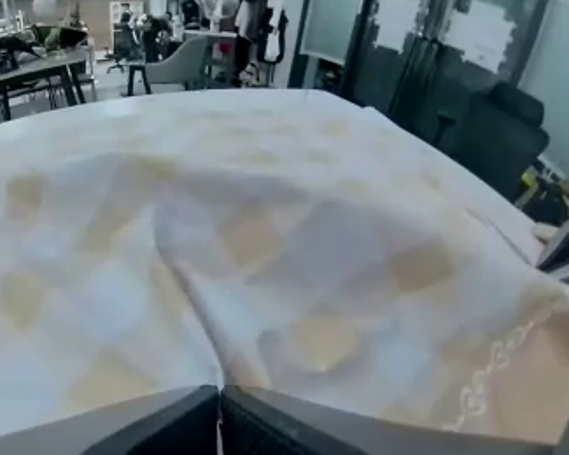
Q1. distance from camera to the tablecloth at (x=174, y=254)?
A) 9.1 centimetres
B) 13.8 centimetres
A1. B

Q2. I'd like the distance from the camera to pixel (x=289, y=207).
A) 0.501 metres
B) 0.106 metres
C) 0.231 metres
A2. C

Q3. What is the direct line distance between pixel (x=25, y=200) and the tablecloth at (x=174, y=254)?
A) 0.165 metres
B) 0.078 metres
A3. A

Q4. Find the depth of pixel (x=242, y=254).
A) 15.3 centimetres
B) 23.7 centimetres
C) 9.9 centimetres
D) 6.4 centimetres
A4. A

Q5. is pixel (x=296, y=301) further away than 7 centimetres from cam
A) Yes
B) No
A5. A

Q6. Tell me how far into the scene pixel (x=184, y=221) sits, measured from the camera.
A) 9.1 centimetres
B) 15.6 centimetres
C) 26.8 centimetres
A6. B

